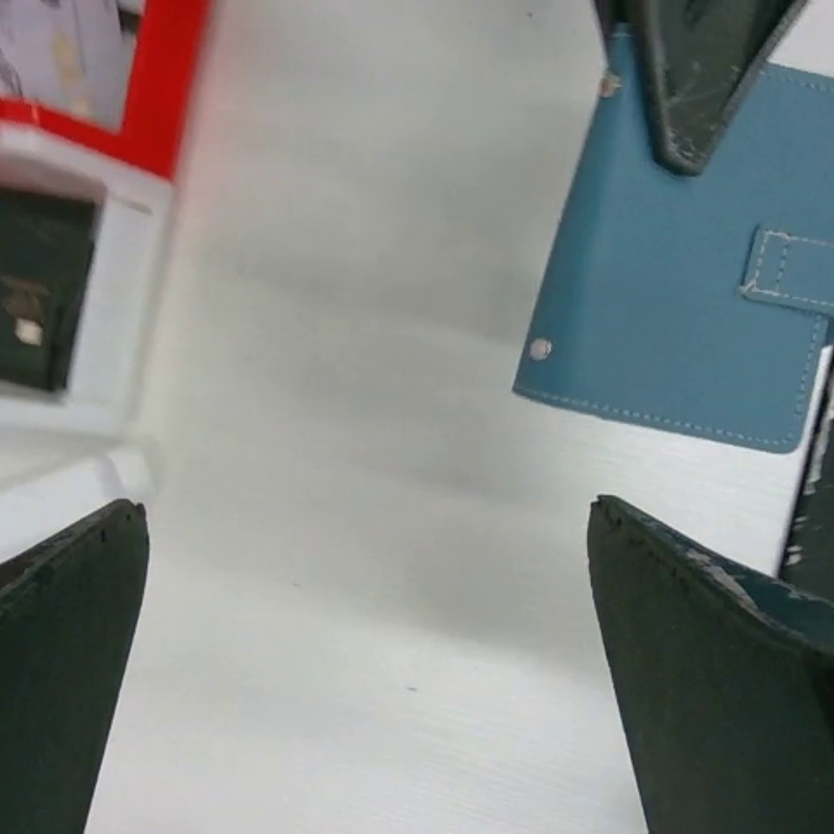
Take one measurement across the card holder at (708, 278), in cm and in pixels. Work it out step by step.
Real size ≈ 10.0 cm
Opposite edges: (672, 432), (756, 80)
Size in pixels = sqrt((756 - 672)^2 + (432 - 80)^2) = 362 px
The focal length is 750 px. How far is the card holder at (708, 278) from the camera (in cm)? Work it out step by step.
Distance from the camera = focal length * real size / size in pixels = 750 * 10.0 / 362 = 20.7 cm
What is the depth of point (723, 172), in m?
0.210
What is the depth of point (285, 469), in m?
0.368
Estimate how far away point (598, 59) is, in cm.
35.4
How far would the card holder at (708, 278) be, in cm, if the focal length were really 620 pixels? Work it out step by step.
Distance from the camera = focal length * real size / size in pixels = 620 * 10.0 / 362 = 17.1 cm
